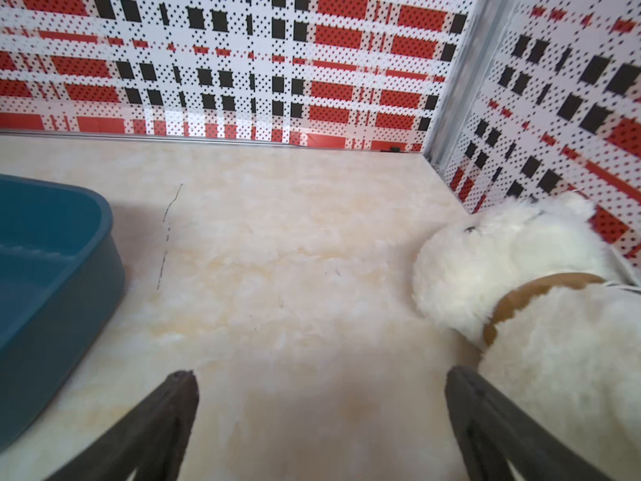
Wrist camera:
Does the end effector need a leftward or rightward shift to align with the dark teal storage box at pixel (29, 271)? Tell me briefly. Left, I think.
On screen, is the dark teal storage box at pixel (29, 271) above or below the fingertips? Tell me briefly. The dark teal storage box at pixel (29, 271) appears above the fingertips in the image.
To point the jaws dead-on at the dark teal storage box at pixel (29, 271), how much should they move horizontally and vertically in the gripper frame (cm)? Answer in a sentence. Move the gripper 23.5 cm to the left and 3.2 cm down.
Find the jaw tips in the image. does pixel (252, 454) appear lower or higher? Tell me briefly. Pixel (252, 454) is lower in the image.
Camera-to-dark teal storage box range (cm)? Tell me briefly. Maybe 21.6 cm.
